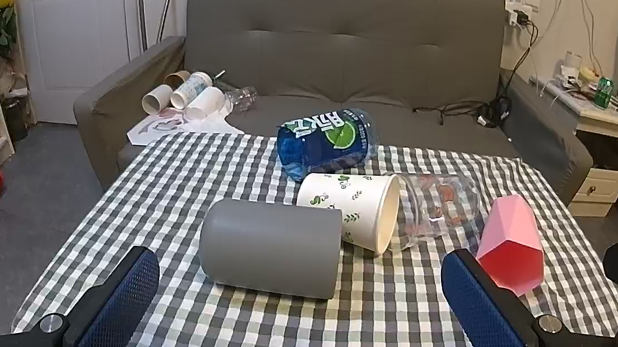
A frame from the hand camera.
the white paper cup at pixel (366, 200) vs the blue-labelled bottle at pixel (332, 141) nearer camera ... the white paper cup
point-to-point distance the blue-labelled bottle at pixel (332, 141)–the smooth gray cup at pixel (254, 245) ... 7 inches
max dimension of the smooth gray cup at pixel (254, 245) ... 4 inches
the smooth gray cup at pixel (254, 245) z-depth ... 9 inches
